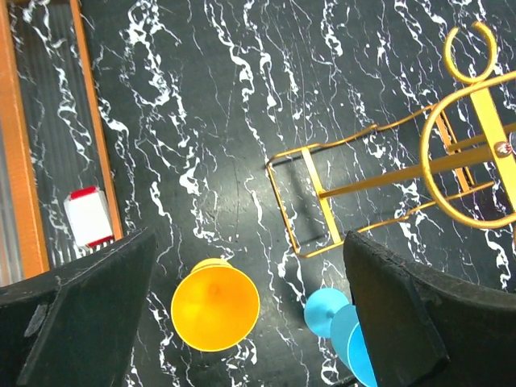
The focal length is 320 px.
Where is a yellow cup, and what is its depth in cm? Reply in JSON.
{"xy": [215, 301], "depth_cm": 40.2}
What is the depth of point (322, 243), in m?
0.495
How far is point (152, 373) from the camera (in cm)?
43.8
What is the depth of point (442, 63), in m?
0.571
